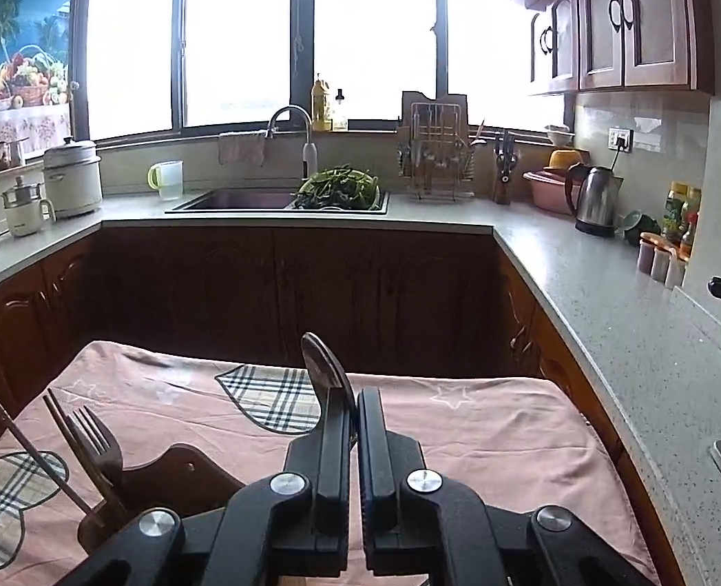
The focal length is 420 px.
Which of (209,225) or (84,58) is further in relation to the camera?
(84,58)

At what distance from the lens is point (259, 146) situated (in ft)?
5.867

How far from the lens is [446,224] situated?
1.310m

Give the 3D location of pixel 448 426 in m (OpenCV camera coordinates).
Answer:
(0.116, 0.175, 0.531)

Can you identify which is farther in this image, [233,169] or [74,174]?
[233,169]

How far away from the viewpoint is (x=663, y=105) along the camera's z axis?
1.027 metres

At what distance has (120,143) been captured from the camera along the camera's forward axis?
193.0cm

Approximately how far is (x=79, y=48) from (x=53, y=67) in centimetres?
23.6

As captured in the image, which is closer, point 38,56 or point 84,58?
point 38,56

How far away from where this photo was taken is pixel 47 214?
55.33 inches

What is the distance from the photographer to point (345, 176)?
1.562 meters

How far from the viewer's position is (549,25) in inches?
49.62

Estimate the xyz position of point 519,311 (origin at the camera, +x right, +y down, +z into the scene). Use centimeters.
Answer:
(39.8, 4.6, 101.0)

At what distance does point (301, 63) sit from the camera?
5.998 feet

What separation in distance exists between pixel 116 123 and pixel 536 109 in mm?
2275

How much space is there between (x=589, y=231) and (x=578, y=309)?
2.277 ft

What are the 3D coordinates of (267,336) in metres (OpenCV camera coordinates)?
(-0.343, 0.162, 1.542)

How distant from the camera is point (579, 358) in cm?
61.3

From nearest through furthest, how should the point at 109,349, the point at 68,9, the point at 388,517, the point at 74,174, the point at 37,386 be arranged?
the point at 388,517 → the point at 109,349 → the point at 37,386 → the point at 74,174 → the point at 68,9

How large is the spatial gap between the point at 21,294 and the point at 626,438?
4.994 feet

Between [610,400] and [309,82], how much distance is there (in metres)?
1.892

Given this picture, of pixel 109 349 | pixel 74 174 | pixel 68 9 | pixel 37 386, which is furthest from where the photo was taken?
pixel 68 9

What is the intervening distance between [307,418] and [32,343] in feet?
3.692
